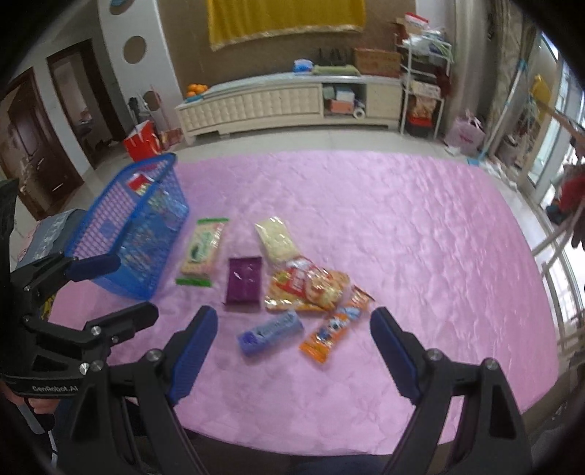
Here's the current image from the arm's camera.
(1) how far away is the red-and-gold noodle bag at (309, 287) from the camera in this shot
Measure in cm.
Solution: 28.7
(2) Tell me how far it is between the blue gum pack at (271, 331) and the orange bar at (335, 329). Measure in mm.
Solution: 74
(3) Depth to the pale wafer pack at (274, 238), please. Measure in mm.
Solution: 334
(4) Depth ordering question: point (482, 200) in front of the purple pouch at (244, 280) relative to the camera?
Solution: No.
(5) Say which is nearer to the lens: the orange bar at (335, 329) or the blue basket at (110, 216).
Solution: orange bar
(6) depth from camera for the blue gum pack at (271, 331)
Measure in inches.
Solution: 9.8
